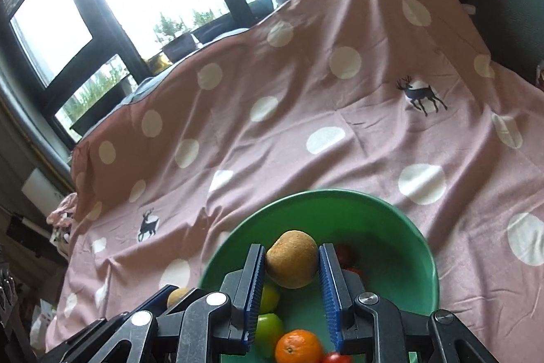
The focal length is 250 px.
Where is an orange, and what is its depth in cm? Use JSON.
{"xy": [299, 350], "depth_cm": 18.0}
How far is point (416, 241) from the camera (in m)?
0.171
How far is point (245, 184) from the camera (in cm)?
40.5
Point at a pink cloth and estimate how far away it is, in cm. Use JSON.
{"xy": [297, 103], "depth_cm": 50.2}
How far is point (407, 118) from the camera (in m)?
0.368
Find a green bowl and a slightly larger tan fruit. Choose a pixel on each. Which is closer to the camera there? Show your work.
Green bowl: at (395, 261), depth ≈ 22.0 cm
Slightly larger tan fruit: at (292, 259), depth ≈ 11.0 cm
Compare the depths: 11.0 < 22.0
Answer: slightly larger tan fruit
